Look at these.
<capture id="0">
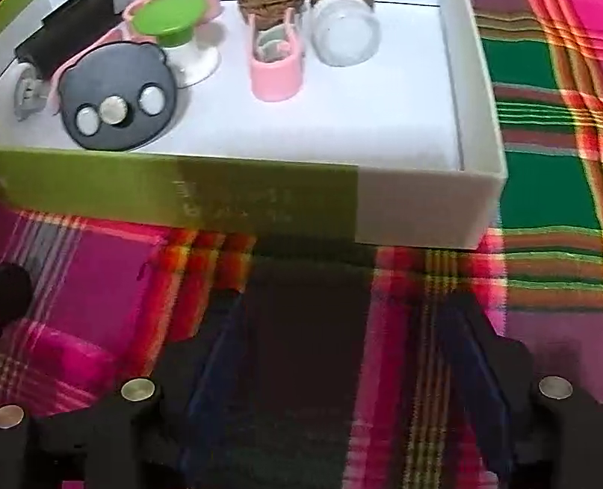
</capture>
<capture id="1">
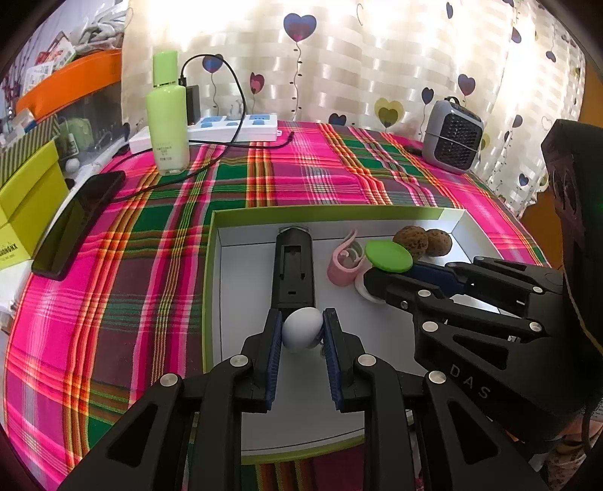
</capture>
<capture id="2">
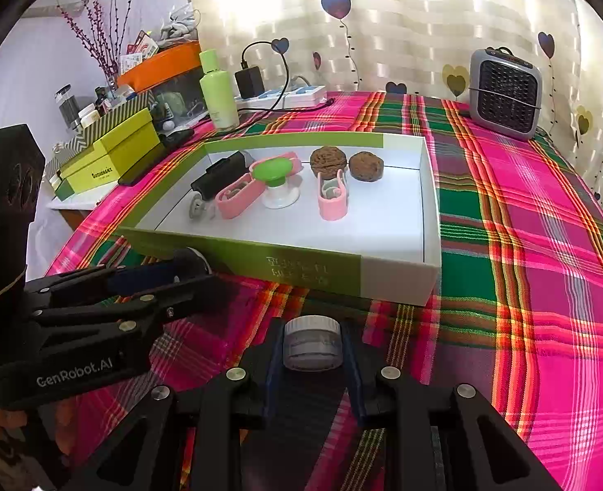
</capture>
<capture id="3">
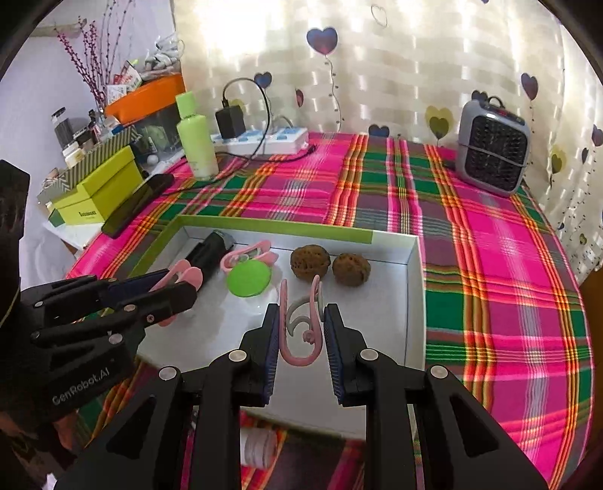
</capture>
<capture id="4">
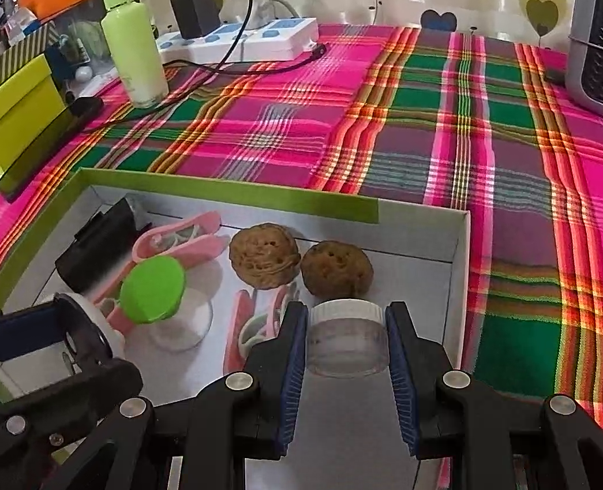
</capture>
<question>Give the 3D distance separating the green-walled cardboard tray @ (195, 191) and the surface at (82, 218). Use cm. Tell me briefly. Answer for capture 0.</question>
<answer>The distance is about 5.5 cm.</answer>
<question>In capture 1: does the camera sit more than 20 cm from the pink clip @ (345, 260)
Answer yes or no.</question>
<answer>no</answer>
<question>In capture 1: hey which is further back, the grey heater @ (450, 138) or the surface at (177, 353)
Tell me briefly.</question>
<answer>The grey heater @ (450, 138) is more distant.</answer>
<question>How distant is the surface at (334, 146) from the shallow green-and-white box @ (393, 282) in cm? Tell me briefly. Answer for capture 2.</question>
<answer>roughly 15.6 cm</answer>
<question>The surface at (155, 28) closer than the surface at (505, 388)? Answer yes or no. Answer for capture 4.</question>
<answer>no</answer>
